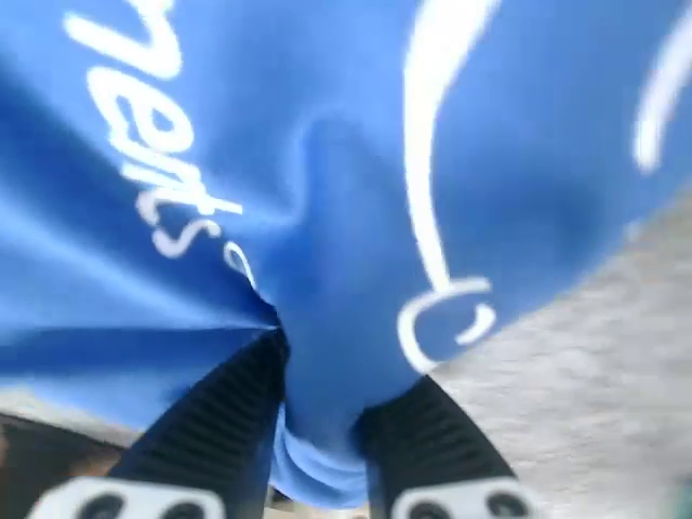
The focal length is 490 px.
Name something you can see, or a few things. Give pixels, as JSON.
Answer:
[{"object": "blue shirt", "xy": [324, 162]}]

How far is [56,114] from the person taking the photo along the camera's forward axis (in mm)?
97

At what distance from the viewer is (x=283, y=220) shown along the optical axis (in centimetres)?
10.5

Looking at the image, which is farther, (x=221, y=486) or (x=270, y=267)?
(x=270, y=267)

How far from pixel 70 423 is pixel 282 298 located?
17.3 centimetres

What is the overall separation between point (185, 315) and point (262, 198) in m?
0.044

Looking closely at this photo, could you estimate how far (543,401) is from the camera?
157 mm

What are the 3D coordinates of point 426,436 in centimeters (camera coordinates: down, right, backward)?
(3.3, 1.3, -9.2)

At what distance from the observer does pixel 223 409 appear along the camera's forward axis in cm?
9.6

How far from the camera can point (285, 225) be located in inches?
4.17

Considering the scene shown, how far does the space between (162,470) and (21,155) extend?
0.234 ft

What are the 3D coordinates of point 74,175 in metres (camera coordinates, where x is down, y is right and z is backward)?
(-0.018, -0.061, -0.106)

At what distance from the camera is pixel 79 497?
0.070 metres

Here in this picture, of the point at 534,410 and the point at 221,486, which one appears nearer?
the point at 221,486

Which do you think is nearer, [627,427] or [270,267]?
[270,267]

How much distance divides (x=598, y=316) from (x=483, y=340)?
0.092 feet

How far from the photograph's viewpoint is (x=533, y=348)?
135 millimetres

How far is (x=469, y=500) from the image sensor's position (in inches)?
2.95
